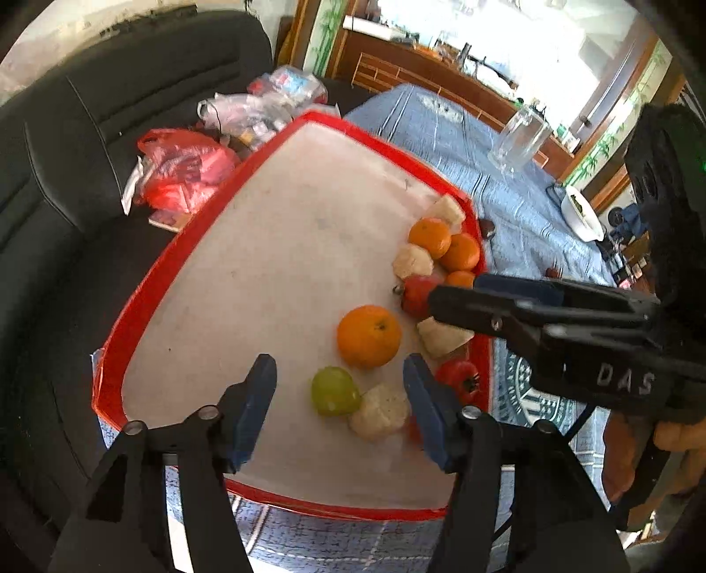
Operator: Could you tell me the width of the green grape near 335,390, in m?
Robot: About 0.024 meters.
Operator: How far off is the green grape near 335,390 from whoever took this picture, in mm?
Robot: About 125 millimeters.
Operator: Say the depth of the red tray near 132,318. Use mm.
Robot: About 98 millimeters.
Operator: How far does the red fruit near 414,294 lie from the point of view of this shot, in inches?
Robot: About 6.9 inches.
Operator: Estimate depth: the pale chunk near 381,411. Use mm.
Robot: About 122 millimeters.
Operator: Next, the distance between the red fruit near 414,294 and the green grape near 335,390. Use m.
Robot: About 0.085 meters.
